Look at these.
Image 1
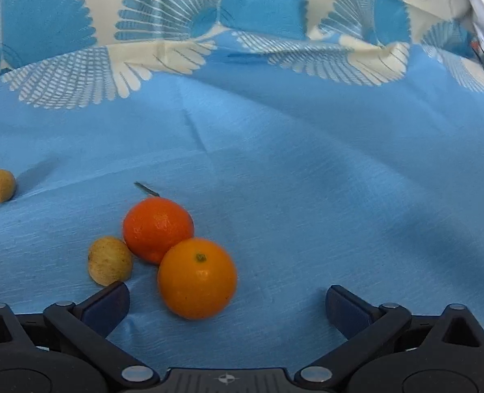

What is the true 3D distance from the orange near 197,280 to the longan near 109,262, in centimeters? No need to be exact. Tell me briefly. Approximately 5 centimeters.
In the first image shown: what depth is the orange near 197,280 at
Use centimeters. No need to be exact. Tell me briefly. The depth is 12 centimeters.
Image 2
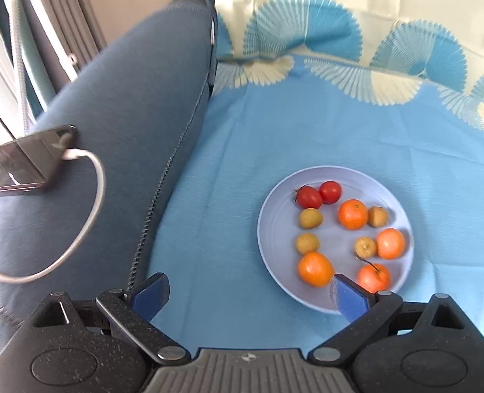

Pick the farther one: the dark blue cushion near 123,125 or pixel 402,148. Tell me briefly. Pixel 402,148 is further away.
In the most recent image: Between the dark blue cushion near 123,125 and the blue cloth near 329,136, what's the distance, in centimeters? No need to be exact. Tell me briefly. Just about 31 centimeters.
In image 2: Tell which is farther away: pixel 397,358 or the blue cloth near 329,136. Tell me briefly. The blue cloth near 329,136 is further away.
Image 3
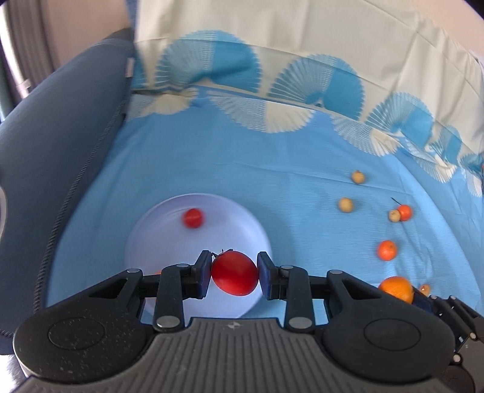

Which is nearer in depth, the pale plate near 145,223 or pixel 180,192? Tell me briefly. The pale plate near 145,223.
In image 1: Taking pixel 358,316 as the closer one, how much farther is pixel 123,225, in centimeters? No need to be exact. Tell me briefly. By about 5 centimeters.
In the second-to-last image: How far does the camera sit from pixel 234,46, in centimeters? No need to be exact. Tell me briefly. The camera is 50 centimeters from pixel 234,46.
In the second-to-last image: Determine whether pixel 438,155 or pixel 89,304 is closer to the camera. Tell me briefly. Pixel 89,304.
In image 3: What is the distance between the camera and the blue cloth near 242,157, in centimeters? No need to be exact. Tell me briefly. The camera is 43 centimeters from the blue cloth near 242,157.
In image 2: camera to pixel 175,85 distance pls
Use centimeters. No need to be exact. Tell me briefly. Maybe 37 centimeters.
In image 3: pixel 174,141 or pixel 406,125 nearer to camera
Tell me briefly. Pretty sure it's pixel 174,141.
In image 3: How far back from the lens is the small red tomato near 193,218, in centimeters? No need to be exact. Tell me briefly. The camera is 32 centimeters from the small red tomato near 193,218.
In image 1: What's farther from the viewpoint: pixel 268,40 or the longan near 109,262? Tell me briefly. I'd go with pixel 268,40.
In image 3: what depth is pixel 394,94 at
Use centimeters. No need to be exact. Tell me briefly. About 47 centimeters from the camera.
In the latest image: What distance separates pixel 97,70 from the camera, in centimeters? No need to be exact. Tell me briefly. It's about 35 centimeters away.
